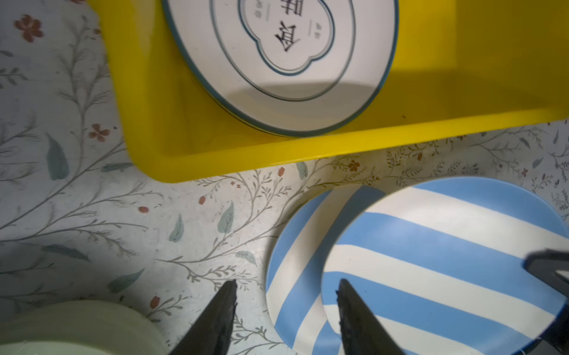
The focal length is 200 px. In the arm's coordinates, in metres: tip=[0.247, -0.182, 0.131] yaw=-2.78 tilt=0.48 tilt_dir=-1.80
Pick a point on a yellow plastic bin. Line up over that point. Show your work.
Yellow plastic bin: at (479, 75)
Where the gripper would land: (249, 221)
Offset right in the picture ≈ 0.277 m
Offset up in the picture ≈ 0.157 m
Picture right, in the arm's axes = (cos(yaw), sin(yaw)) = (cos(-2.78), sin(-2.78)) = (-0.935, -0.354)
Picture up, in the arm's axes = (-sin(yaw), cos(yaw)) = (0.354, -0.935)
Move = offset right × picture right + offset up × picture up = 0.277 × (-0.935, -0.354) + 0.157 × (0.354, -0.935) = (-0.203, -0.245) m
New position = tip + move = (0.247, -0.182) + (-0.203, -0.245) = (0.044, -0.427) m
Length of the move = √((-0.203)² + (-0.245)²) = 0.318 m
Already lined up (within 0.02 m)? 0.318 ≥ 0.02, so no
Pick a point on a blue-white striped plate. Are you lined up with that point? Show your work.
Blue-white striped plate: at (429, 255)
Where the gripper would land: (249, 221)
Offset right in the picture ≈ 0.145 m
Offset up in the picture ≈ -0.018 m
Picture right, in the arm's axes = (cos(yaw), sin(yaw)) = (cos(-2.78), sin(-2.78)) = (-0.935, -0.354)
Picture up, in the arm's axes = (-sin(yaw), cos(yaw)) = (0.354, -0.935)
Move = offset right × picture right + offset up × picture up = 0.145 × (-0.935, -0.354) + (-0.018) × (0.354, -0.935) = (-0.142, -0.034) m
New position = tip + move = (0.247, -0.182) + (-0.142, -0.034) = (0.105, -0.216) m
Length of the move = √((-0.142)² + (-0.034)²) = 0.146 m
Lined up (within 0.02 m)? 0.146 ≥ 0.02, so no
